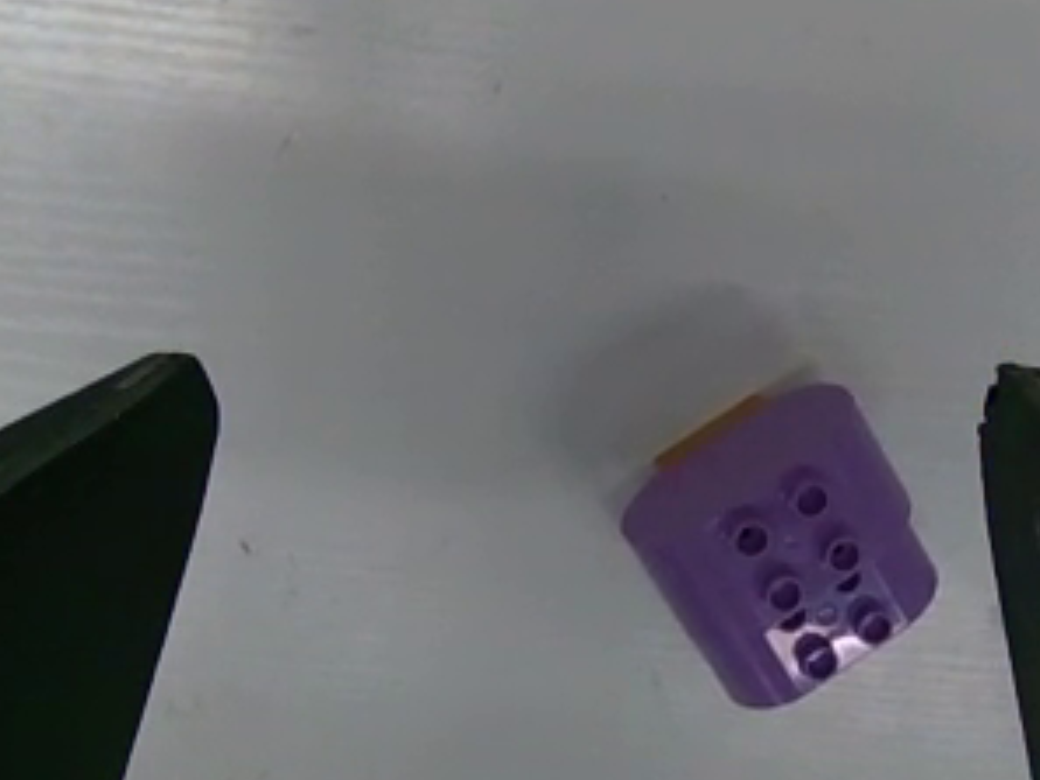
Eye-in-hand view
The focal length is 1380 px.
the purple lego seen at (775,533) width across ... 2.3 inches
